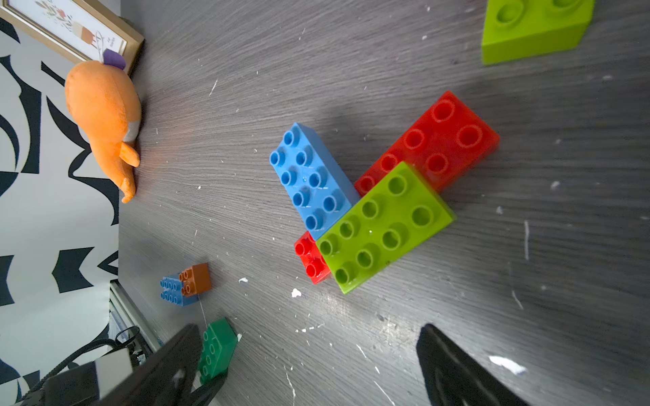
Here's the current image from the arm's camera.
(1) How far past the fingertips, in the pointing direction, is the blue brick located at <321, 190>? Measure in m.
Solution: 0.058 m
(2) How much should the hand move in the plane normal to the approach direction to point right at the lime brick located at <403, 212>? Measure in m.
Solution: right by 0.039 m and up by 0.040 m
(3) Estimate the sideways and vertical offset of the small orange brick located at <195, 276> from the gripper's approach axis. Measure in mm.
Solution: left by 147 mm and down by 111 mm
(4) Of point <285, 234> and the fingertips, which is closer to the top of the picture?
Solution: point <285, 234>
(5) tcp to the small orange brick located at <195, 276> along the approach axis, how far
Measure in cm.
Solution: 15.0 cm
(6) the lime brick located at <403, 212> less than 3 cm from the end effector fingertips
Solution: no
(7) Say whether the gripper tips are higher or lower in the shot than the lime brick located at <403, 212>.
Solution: lower
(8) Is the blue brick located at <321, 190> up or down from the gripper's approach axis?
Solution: up
